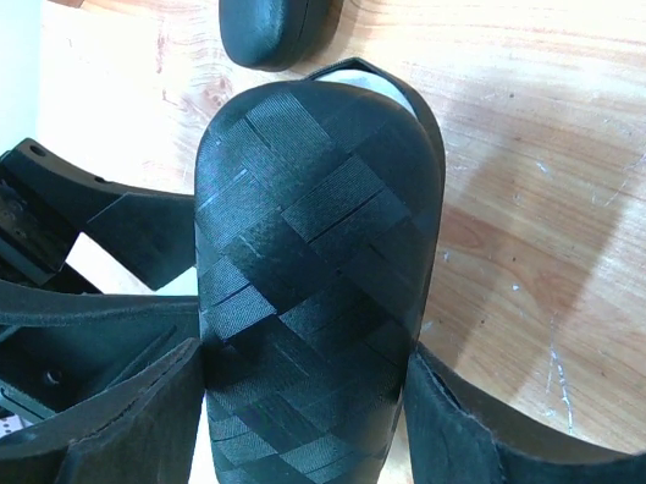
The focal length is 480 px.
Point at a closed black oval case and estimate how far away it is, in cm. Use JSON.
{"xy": [274, 25], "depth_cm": 19.7}
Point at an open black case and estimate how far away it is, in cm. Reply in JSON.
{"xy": [316, 220], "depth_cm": 11.2}
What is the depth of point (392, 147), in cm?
11.0
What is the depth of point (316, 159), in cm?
10.9
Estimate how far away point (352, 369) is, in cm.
12.5
